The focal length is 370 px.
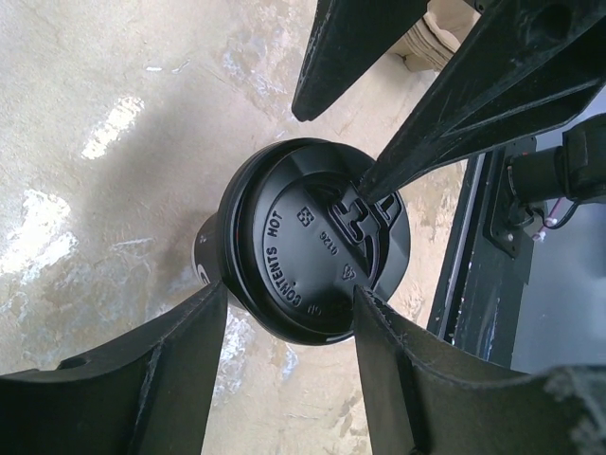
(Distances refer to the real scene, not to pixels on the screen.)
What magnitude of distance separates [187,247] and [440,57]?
0.934 ft

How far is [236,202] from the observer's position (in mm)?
137

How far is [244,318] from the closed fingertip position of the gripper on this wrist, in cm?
12.4

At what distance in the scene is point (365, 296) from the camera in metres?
0.12

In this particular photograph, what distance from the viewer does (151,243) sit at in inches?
9.04

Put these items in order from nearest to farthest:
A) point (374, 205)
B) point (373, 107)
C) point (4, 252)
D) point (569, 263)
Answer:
point (374, 205) < point (4, 252) < point (373, 107) < point (569, 263)

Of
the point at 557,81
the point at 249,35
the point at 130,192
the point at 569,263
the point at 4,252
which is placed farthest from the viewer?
the point at 569,263

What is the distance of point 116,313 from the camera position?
0.21 metres

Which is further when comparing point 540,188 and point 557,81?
point 540,188

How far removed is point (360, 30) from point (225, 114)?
15.6 centimetres

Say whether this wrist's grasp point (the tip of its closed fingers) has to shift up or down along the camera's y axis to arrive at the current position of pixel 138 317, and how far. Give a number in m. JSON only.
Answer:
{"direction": "down", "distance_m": 0.028}

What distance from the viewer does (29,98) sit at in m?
0.20

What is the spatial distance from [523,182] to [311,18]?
323 mm

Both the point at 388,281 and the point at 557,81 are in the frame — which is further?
the point at 388,281

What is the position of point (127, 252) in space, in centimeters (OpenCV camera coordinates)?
(-10.9, 1.3, 22.1)

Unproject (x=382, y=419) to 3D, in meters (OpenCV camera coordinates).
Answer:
(0.019, 0.048, 0.094)

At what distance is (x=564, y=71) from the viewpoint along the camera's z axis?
0.354 ft

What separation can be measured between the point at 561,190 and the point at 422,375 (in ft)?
1.51

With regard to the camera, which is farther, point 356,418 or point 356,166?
point 356,418

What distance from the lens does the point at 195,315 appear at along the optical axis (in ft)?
0.34

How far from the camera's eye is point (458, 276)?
16.41 inches

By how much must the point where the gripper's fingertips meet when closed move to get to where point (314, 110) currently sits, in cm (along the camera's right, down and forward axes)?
(1.1, -7.6, 1.0)

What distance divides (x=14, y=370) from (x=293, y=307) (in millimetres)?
156

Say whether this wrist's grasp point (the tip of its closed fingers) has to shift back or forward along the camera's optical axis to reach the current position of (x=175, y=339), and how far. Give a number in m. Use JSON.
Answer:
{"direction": "back", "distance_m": 0.060}

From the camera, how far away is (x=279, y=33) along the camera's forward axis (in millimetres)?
305

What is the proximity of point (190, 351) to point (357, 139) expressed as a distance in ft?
0.92

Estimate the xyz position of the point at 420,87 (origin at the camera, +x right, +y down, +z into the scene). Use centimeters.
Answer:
(12.5, -15.9, 41.1)
